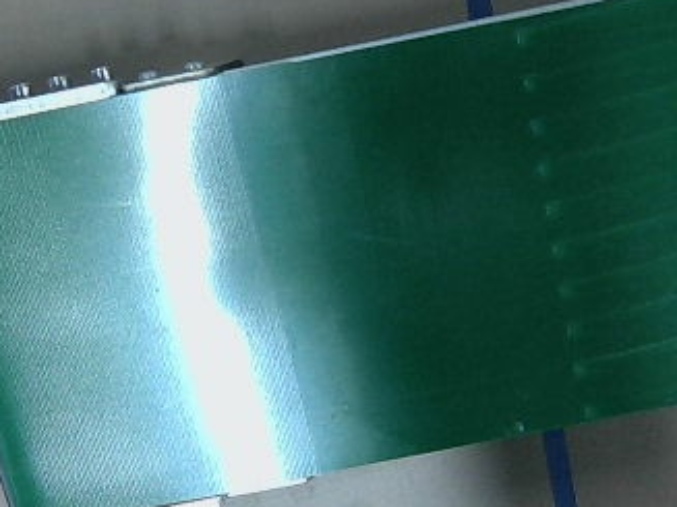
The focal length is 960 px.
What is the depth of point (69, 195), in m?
0.335
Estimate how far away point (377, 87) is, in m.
0.330
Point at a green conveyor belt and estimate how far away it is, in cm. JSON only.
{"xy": [268, 274], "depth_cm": 34.3}
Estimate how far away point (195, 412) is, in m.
0.350
